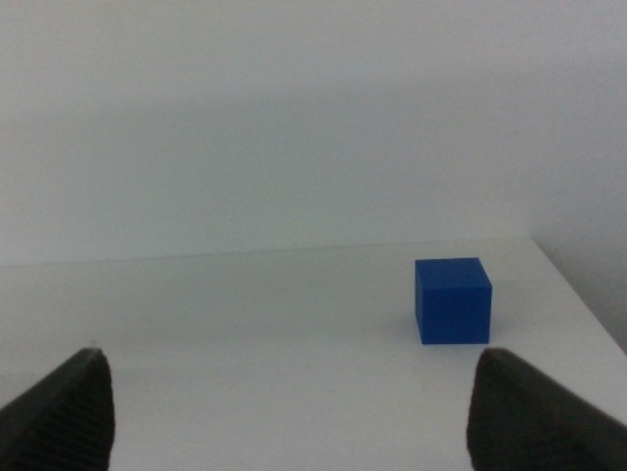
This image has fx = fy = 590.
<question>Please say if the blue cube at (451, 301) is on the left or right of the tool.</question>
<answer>right</answer>
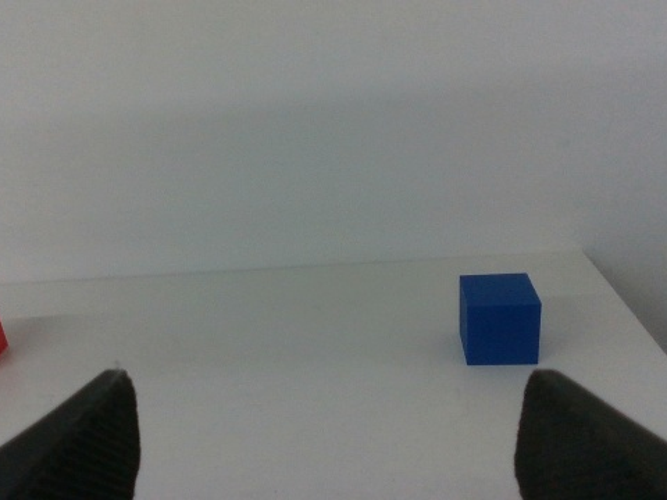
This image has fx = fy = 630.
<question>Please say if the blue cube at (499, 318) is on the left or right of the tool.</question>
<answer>right</answer>
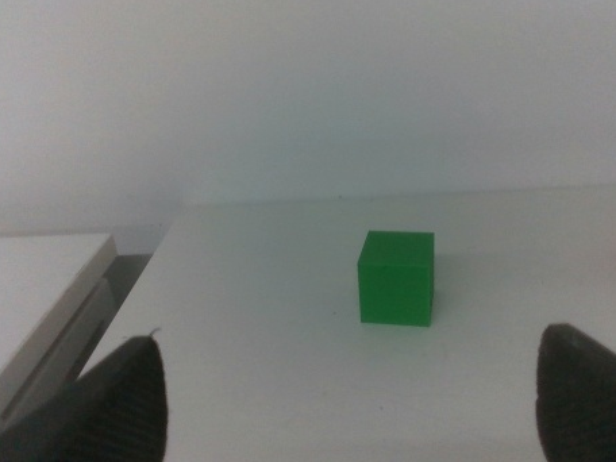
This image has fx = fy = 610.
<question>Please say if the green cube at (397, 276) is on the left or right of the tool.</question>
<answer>right</answer>
